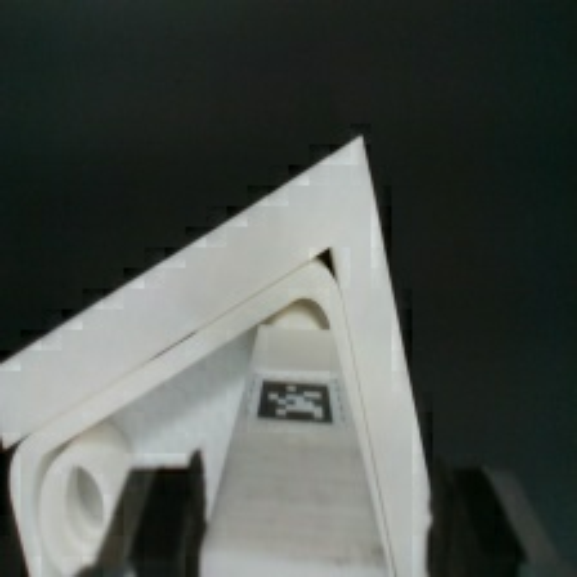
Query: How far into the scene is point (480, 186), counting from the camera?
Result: Roughly 7.8 in from the viewpoint.
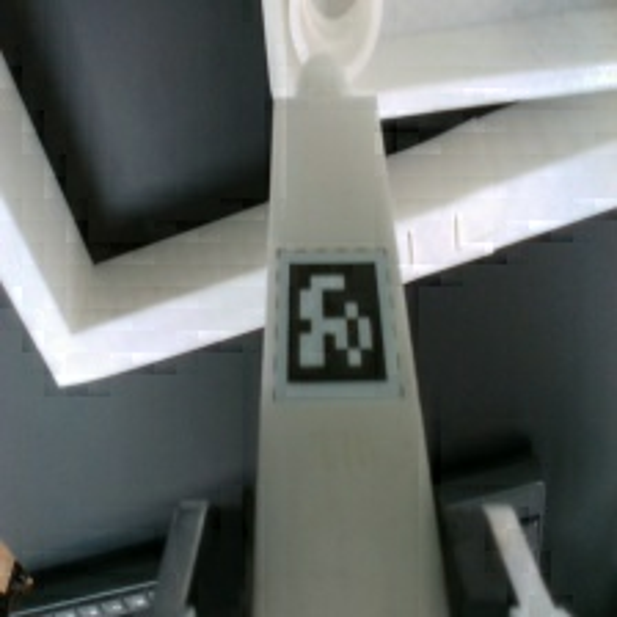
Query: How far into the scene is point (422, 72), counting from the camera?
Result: Roughly 6.8 in from the viewpoint.
